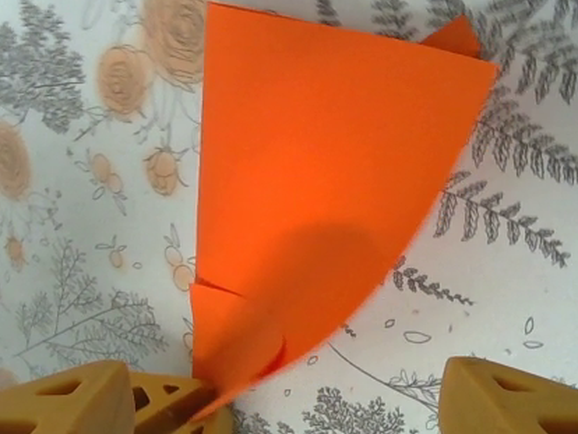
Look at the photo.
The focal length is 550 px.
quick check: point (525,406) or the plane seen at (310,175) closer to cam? The closer one is point (525,406).
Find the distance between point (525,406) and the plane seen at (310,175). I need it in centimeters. That's roughly 10.1 centimetres.
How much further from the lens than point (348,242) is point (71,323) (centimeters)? Around 12.4 centimetres, I think.
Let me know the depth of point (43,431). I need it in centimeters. Close to 7.0 centimetres.
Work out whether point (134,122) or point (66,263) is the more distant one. The more distant is point (66,263).
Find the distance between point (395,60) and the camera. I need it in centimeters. It's about 14.1 centimetres away.
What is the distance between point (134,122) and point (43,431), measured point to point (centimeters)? I'd say 16.3 centimetres.
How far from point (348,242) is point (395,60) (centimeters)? My estimate is 5.5 centimetres.
